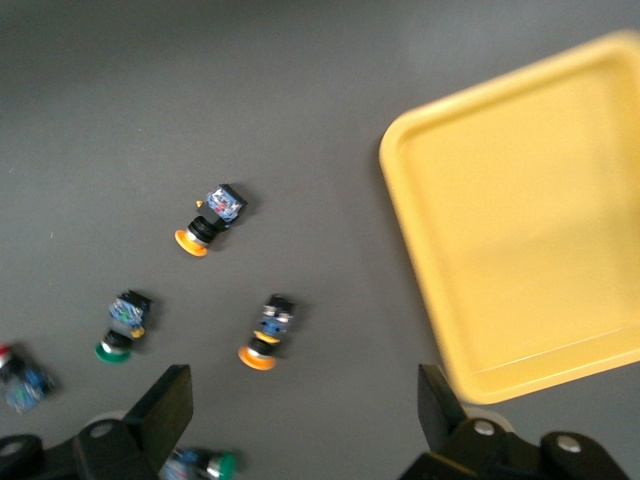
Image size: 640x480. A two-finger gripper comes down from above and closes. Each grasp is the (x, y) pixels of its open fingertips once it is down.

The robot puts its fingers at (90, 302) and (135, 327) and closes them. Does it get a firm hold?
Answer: No

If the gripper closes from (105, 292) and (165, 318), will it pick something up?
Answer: Yes

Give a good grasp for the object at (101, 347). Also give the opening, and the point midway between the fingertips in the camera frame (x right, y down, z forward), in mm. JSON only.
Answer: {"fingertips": [[109, 296], [151, 337]], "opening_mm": 69, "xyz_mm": [-227, 90, 455]}

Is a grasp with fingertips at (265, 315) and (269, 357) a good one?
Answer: No

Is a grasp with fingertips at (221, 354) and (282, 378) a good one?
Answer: No

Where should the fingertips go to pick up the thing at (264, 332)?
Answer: [[250, 320], [291, 340]]

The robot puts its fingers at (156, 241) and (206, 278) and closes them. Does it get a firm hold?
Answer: No

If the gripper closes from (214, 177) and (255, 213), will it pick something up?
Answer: Yes

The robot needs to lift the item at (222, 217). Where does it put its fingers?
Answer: [[195, 201], [234, 236]]

